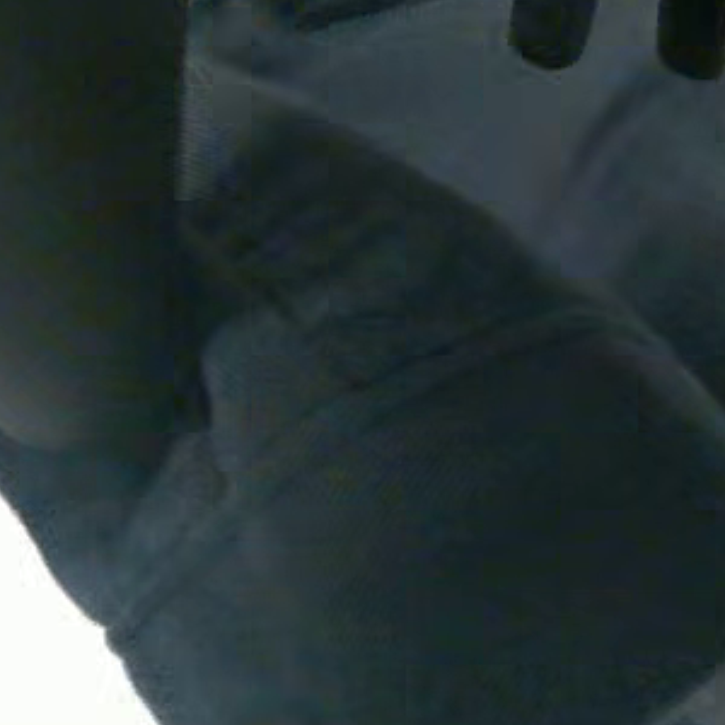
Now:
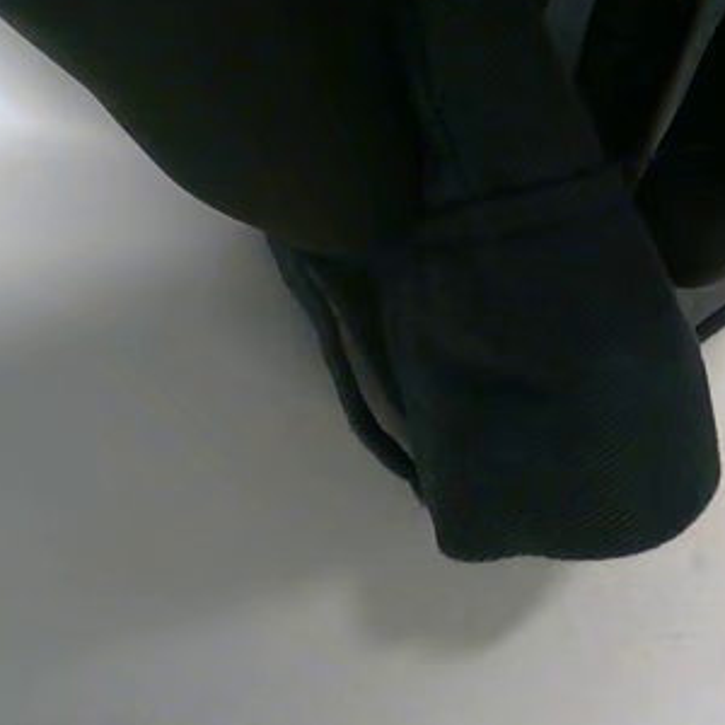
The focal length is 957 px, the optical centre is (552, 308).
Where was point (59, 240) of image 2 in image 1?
out of view
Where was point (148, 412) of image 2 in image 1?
out of view
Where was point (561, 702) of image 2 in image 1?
out of view
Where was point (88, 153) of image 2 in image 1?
out of view
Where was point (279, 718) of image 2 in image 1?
out of view
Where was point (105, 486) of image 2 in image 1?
out of view
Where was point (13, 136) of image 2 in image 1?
out of view
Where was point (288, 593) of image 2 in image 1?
out of view
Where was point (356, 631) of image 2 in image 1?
out of view
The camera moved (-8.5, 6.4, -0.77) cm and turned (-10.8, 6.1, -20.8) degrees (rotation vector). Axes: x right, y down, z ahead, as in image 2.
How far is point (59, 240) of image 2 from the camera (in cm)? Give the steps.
Match in image 1: out of view, so can't triangulate
Depth by eye ≈ 15.1 cm
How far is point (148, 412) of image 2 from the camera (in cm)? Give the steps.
Match in image 1: out of view, so can't triangulate
Depth by eye ≈ 14.5 cm
